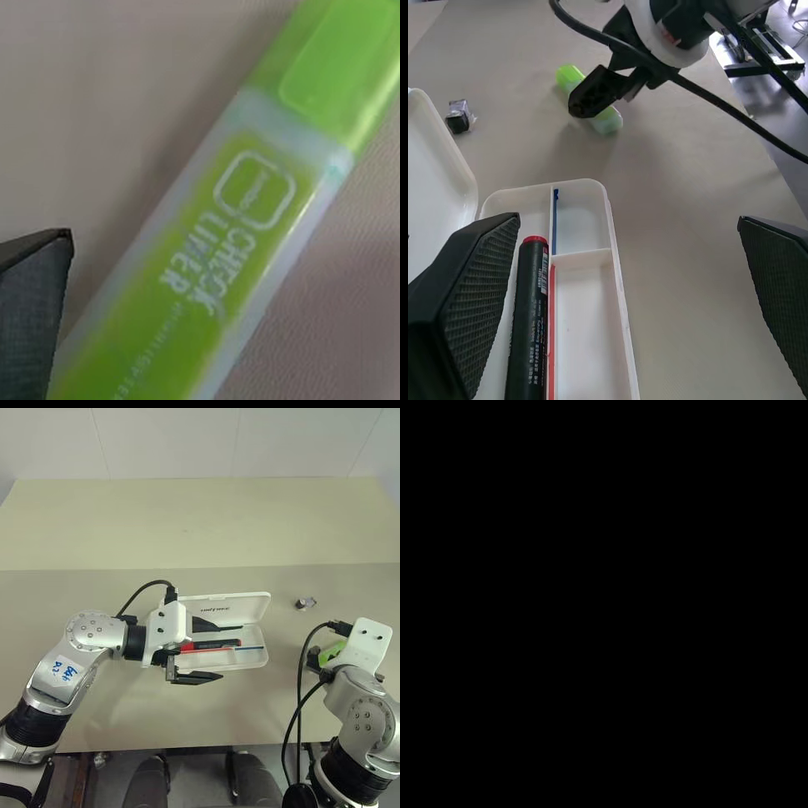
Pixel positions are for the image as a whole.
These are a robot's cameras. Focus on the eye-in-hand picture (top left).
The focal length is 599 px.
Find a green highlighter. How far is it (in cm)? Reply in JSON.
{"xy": [224, 267], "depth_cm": 9.5}
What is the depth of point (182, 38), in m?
0.120
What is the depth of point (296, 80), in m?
0.103
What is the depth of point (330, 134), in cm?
10.1
